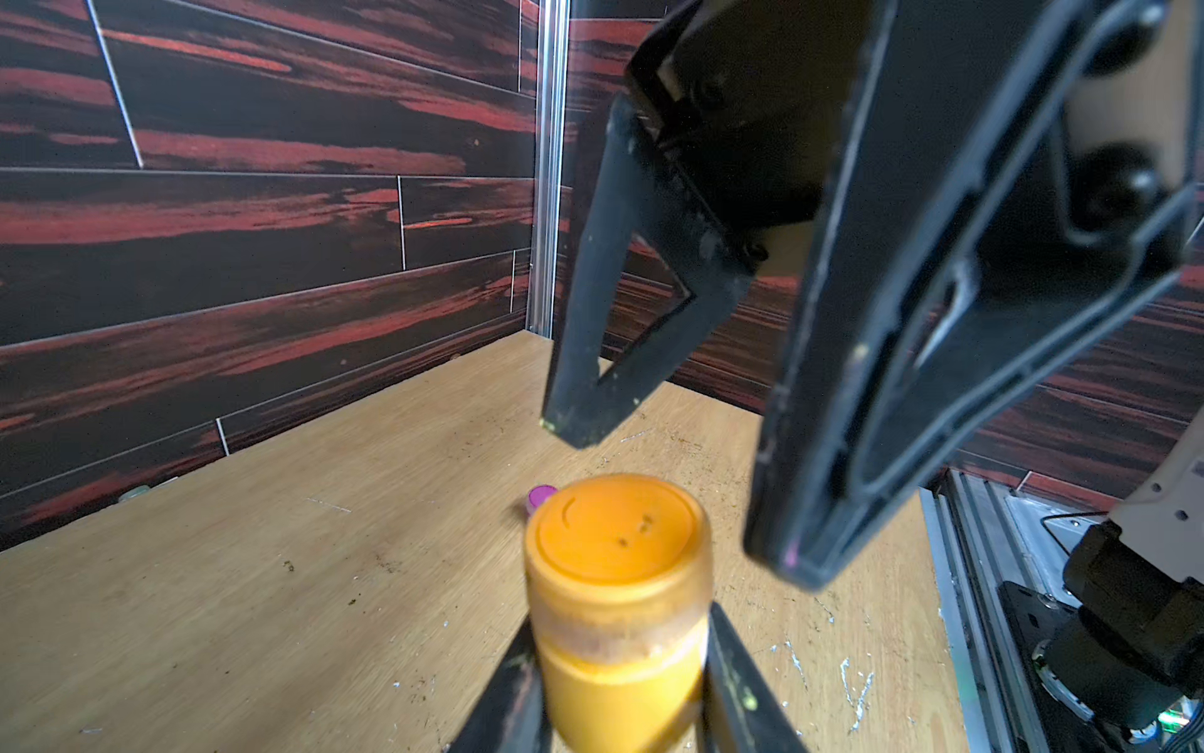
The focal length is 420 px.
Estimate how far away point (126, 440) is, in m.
0.371
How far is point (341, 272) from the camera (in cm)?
48.6
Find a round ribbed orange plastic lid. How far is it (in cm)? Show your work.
Location: (616, 526)
Edges: (533, 530), (700, 530)
Size in the image = 700 - 533 = 167 px
Real size ≈ 2.9 cm
Distance from the camera = focal length * real size / size in the image = 420 * 2.9 / 167 = 7.3 cm
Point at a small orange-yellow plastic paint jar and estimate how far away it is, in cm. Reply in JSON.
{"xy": [621, 578], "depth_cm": 6.4}
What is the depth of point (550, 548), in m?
0.069
